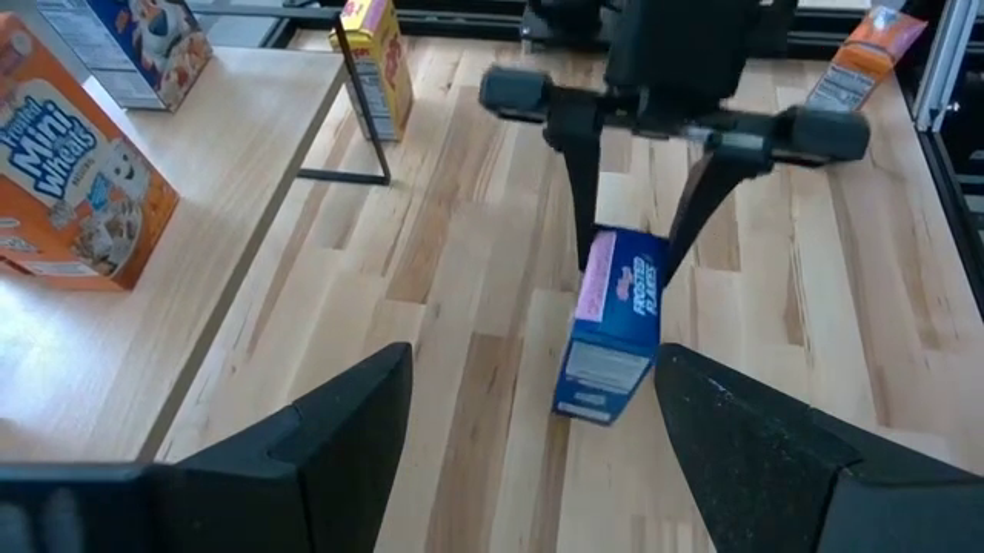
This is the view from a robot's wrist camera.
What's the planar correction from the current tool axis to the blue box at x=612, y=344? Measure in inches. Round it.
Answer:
right by 2 inches and down by 2 inches
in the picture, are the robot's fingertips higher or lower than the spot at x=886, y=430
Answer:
higher
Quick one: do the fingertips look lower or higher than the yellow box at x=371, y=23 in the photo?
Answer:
lower
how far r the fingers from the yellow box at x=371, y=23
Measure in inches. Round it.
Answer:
17 inches
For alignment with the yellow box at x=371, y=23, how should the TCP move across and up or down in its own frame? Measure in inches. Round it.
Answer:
left by 5 inches and up by 5 inches
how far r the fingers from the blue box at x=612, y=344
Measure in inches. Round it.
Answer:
5 inches
